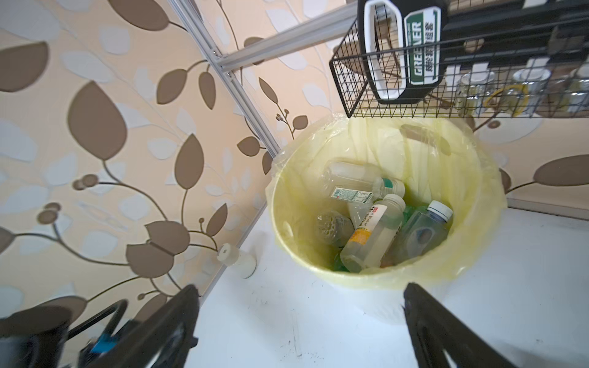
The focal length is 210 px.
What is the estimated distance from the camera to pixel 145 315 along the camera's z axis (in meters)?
0.57

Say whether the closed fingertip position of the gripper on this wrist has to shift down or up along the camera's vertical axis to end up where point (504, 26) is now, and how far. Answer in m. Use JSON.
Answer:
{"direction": "up", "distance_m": 0.168}

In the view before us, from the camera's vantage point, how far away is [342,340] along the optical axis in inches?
16.51

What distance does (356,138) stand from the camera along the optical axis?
1.276ft

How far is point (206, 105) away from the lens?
0.63m

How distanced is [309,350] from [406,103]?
476 millimetres

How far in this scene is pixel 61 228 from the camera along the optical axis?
43.4 cm

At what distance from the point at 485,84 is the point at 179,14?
27.06 inches

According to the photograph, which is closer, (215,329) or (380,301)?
(380,301)

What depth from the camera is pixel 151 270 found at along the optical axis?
57.2 cm

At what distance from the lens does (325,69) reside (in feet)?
1.53

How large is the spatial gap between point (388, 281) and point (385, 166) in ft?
0.86

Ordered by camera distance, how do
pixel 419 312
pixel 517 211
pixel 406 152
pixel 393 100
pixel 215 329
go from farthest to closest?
pixel 215 329 → pixel 517 211 → pixel 406 152 → pixel 393 100 → pixel 419 312

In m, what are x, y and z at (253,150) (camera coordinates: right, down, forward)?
(-0.182, -0.101, 0.780)

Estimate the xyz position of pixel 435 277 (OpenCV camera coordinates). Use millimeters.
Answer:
(130, 90, 201)

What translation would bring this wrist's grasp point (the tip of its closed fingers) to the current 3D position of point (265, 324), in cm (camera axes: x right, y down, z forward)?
(-8.8, 28.4, 41.1)

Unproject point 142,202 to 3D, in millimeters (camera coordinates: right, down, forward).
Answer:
(-414, 58, 534)

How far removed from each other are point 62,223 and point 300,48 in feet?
2.02

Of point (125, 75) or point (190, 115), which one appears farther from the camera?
point (190, 115)

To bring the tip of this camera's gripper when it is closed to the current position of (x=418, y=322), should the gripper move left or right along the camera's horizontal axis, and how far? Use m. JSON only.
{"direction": "right", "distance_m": 0.046}

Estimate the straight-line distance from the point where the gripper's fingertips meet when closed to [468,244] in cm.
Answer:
17.4

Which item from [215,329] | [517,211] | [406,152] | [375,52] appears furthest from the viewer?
[215,329]

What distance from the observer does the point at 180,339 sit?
0.276 ft

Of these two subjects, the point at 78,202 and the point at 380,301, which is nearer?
the point at 380,301

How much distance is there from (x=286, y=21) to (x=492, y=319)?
2.115 ft

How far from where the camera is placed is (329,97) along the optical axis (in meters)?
0.52

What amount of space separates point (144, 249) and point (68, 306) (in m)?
0.16
